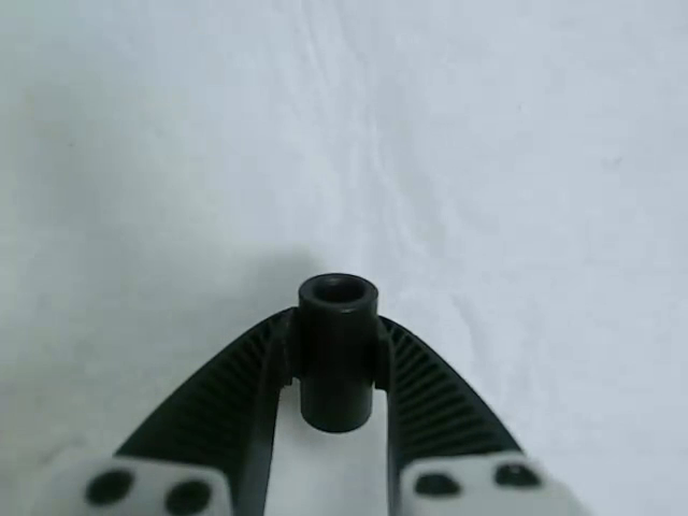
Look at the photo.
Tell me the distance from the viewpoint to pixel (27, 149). 14.7 centimetres
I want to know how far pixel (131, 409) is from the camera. 14.5 centimetres
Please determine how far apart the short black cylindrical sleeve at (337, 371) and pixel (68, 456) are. 9.1 centimetres
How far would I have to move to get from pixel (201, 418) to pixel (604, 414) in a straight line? 11.0 centimetres
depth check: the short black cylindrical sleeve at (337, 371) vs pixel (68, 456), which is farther Pixel (68, 456)
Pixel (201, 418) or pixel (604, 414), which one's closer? Pixel (201, 418)
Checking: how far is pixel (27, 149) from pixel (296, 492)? 13.1 centimetres
